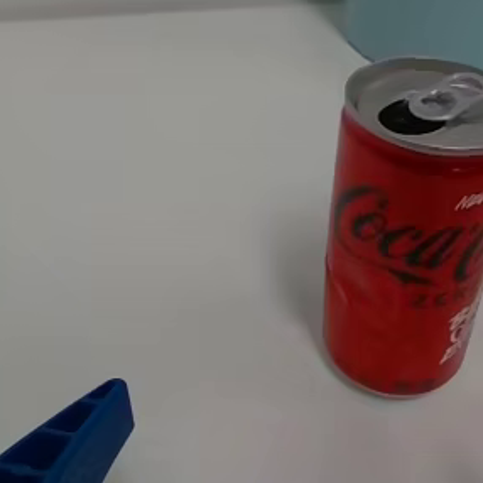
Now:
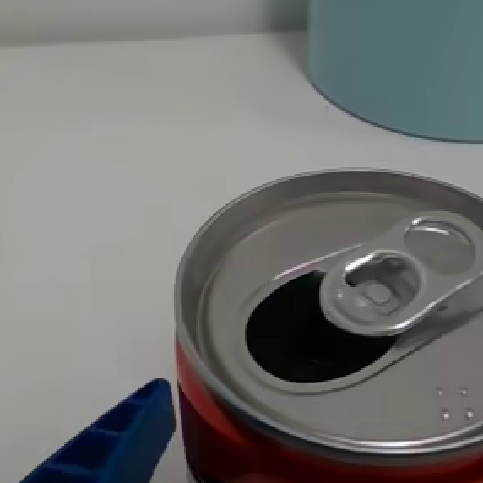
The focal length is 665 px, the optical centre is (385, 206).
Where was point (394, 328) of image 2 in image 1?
[444, 118]
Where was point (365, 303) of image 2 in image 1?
[431, 109]
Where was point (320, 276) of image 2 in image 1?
[407, 101]
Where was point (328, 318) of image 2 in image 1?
[413, 114]
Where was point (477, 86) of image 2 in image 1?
[479, 41]
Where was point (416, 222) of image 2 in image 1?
[453, 78]
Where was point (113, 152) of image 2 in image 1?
[207, 90]
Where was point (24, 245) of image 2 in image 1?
[159, 149]
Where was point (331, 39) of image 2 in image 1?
[367, 6]
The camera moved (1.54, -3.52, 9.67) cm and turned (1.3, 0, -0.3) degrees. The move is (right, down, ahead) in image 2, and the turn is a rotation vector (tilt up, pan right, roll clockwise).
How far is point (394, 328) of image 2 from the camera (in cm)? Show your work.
Match in image 1: (444, 118)
Lens distortion: small
Without the rotation = (444, 118) rotated by (-1.3, 0, 0.3) degrees = (444, 134)
Shift in y = 134 - 328 = -194 px
Pixels from centre = 134 - 206 = -72 px
Depth = (focal length * move down - pixels from centre * move ahead) / shift = (665 * (-3.52) - (-72) * 9.67) / (-194) = (-2340.8 - (-696.24)) / (-194) = -1644.56 / (-194) = 8.5 cm
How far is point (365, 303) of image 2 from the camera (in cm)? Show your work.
Match in image 1: (431, 109)
Lens distortion: small
Without the rotation = (431, 109) rotated by (-1.3, 0, 0.3) degrees = (431, 125)
Shift in y = 125 - 303 = -178 px
Pixels from centre = 125 - 206 = -81 px
Depth = (focal length * move down - pixels from centre * move ahead) / shift = (665 * (-3.52) - (-81) * 9.67) / (-178) = (-2340.8 - (-783.27)) / (-178) = -1557.53 / (-178) = 8.8 cm
